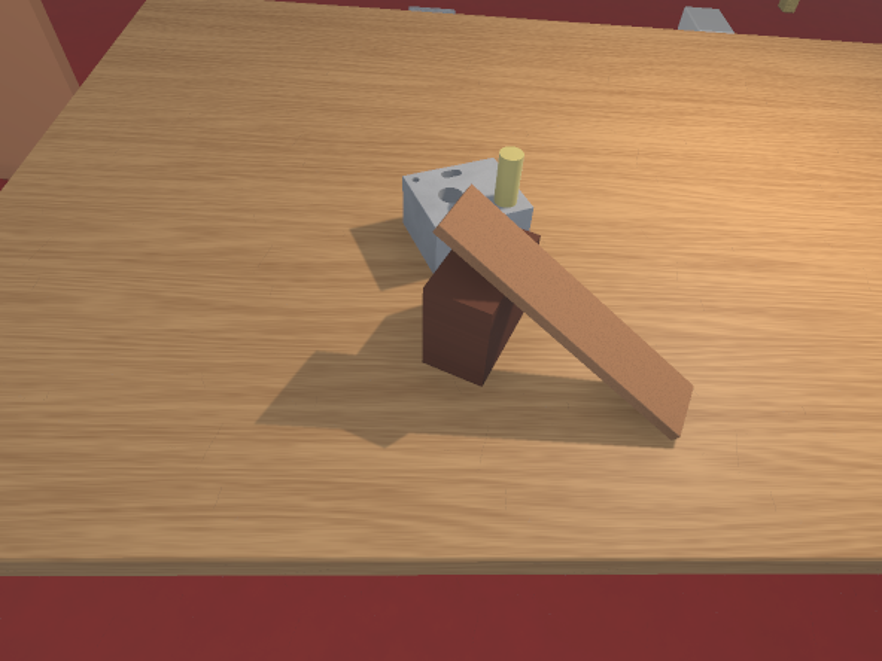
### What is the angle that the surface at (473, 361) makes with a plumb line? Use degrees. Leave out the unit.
0

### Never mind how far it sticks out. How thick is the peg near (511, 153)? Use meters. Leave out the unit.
0.022

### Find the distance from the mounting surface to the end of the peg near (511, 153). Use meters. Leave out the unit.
0.049

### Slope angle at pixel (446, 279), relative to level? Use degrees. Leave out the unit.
0

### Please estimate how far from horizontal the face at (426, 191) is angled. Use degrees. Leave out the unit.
0

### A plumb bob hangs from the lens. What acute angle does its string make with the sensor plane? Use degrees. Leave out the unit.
49

